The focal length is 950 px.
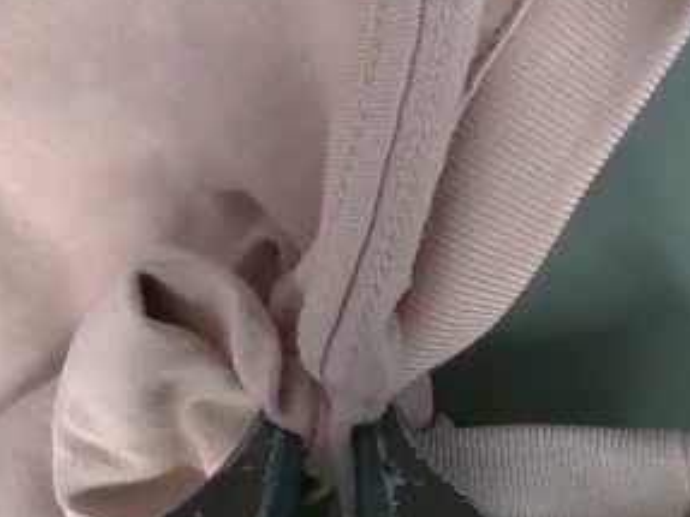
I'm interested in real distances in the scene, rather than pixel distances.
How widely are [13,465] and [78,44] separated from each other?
0.077 metres

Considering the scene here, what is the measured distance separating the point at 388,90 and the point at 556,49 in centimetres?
2.3

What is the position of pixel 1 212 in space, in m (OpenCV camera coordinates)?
(-0.059, -0.008, 0.161)

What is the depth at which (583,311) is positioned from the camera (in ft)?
0.529

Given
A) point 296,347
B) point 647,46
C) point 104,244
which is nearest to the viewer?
point 647,46

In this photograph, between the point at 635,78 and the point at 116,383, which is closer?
the point at 635,78

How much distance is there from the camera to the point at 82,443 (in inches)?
6.20

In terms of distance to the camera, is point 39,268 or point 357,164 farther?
point 39,268

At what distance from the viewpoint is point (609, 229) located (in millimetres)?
155

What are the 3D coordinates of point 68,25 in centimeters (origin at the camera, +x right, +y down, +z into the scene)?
(-4.2, -3.6, 14.5)

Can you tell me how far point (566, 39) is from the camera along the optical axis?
0.402 ft

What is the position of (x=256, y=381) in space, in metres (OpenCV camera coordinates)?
(-0.013, 0.018, 0.137)

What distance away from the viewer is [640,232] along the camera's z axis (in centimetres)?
15.4

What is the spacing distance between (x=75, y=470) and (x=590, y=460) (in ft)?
0.277

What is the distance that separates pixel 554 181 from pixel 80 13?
0.075 m

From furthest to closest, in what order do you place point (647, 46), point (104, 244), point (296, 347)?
point (104, 244) > point (296, 347) > point (647, 46)

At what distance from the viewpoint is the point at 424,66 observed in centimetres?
12.0

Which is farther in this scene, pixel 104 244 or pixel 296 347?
pixel 104 244

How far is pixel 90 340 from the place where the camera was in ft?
0.501

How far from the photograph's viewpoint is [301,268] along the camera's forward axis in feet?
0.460

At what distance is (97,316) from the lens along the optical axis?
0.502 feet

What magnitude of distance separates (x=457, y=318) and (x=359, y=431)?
0.071 feet

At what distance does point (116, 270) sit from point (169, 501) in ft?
0.134
